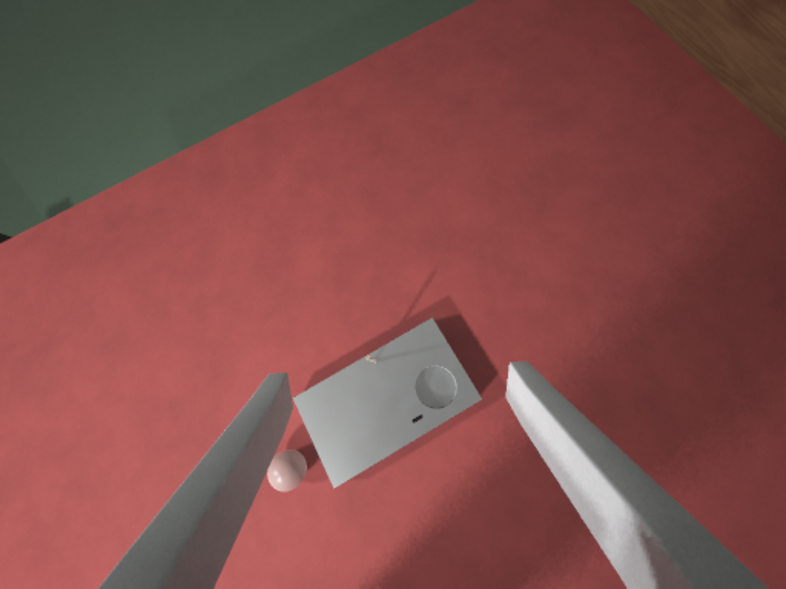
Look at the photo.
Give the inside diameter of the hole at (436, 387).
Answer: Roughly 48 millimeters
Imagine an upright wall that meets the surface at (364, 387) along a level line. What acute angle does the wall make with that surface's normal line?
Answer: Roughly 0 degrees
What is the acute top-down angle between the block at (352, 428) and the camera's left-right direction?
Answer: Roughly 30 degrees
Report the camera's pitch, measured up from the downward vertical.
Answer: Roughly 15 degrees
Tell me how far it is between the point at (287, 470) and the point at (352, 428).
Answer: Roughly 80 millimeters
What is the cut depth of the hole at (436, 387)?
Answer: Roughly 13 millimeters
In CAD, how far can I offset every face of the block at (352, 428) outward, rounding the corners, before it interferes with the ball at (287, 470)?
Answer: Roughly 19 millimeters
